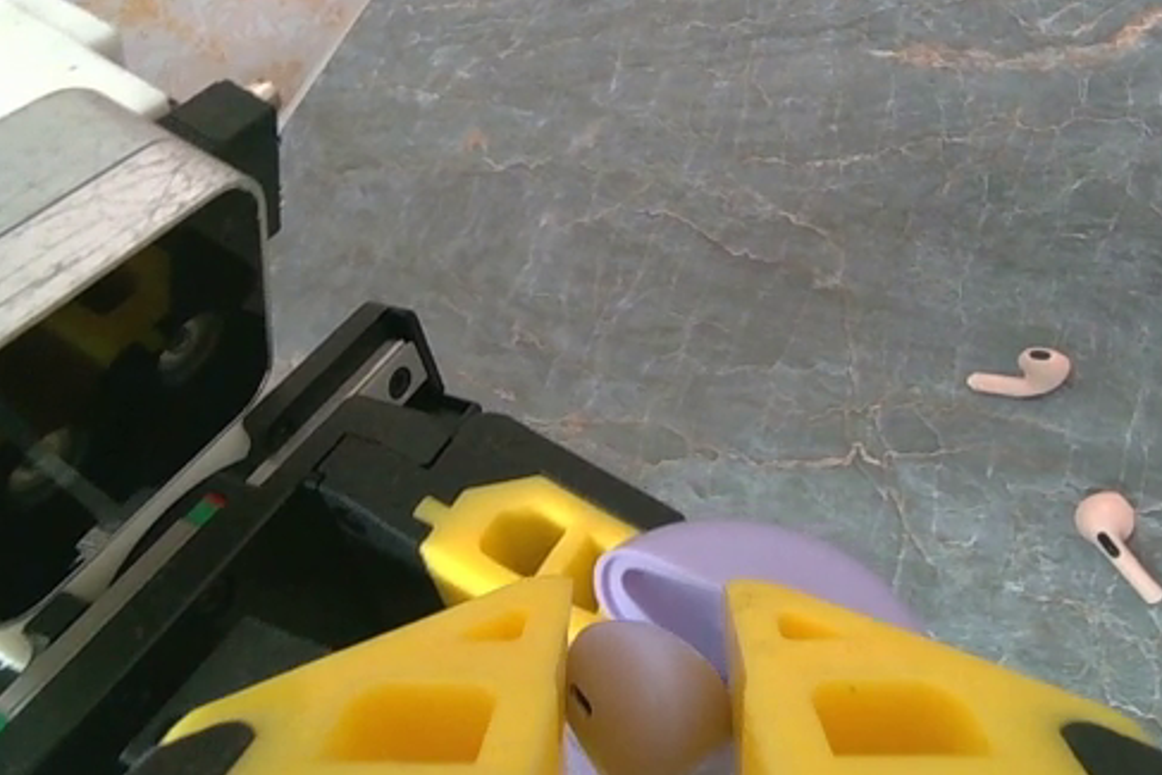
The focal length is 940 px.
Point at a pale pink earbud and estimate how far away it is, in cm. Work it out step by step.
Position in the image: (1043, 368)
Edge pixels: (989, 393), (1067, 358)
Size in pixels = √((1067 − 989)² + (393 − 358)²) = 85 px
Physical size ≈ 2.8 cm
Distance from the camera = focal length × physical size / size in pixels = 940 × 2.8 / 85 = 31.0 cm
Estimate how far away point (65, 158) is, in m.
0.090
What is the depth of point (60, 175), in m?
0.089
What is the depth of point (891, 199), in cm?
35.9
